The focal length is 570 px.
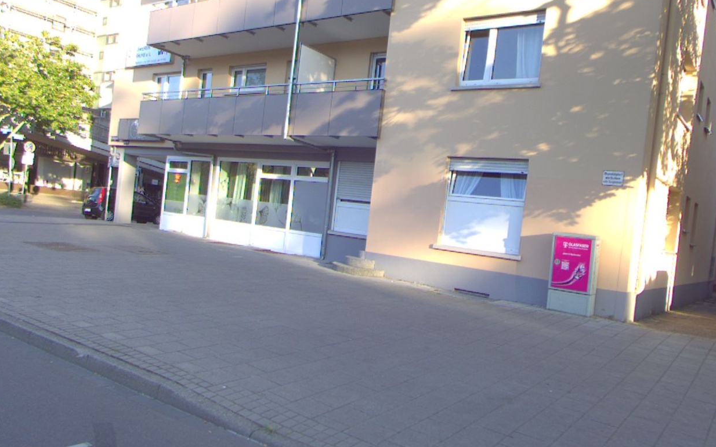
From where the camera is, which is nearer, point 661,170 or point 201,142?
point 661,170

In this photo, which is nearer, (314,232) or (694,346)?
(694,346)

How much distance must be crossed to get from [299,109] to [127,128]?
400 inches

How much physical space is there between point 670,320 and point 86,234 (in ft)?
49.6

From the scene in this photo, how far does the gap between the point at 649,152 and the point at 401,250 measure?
518 cm

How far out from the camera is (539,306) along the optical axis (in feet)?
34.2

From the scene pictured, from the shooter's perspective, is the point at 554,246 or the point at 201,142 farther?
the point at 201,142

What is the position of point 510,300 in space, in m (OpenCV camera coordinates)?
(2.90, 1.42, 10.76)

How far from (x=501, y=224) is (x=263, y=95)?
9.25 m

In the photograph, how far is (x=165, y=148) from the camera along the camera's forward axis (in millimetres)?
20499

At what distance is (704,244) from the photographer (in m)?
17.3

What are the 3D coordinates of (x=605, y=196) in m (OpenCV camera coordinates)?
(4.32, -0.46, 9.86)

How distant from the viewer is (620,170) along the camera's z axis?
9.74 metres

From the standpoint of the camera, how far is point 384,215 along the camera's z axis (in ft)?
41.7

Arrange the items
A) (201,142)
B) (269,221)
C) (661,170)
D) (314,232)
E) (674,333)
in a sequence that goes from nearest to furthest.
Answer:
1. (674,333)
2. (661,170)
3. (314,232)
4. (269,221)
5. (201,142)

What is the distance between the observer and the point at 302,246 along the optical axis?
16394mm

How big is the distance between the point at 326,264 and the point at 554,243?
639 cm

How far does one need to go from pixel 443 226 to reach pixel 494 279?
62.6 inches

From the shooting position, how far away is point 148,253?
43.2 ft

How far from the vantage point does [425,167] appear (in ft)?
39.8

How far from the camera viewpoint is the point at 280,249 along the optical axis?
1690cm

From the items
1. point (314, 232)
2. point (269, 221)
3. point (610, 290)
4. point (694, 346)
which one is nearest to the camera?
point (694, 346)

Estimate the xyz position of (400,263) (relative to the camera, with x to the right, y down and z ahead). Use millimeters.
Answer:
(920, 837, 12392)
